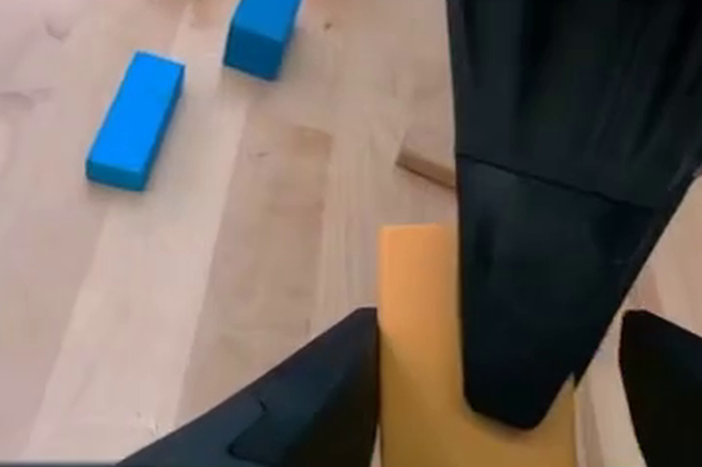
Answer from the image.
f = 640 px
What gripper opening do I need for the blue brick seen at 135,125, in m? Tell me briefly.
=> Close to 0.026 meters.
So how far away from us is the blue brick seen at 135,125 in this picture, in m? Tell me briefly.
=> Its depth is about 0.295 meters.
